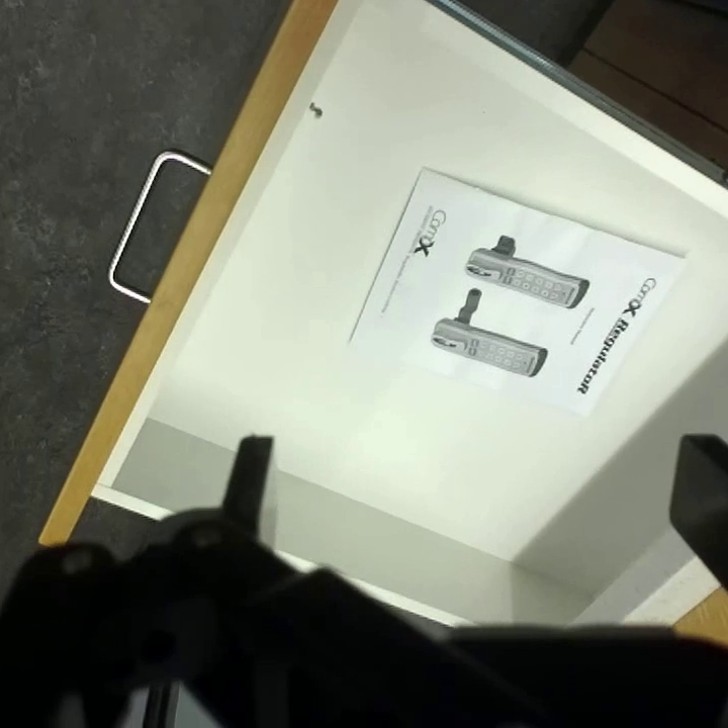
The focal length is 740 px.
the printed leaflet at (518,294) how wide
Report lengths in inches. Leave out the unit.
7.7

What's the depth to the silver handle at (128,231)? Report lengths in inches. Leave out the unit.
49.2

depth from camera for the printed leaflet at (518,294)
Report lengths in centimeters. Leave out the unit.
52.2

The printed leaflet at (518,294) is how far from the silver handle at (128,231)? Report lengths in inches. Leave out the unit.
34.8

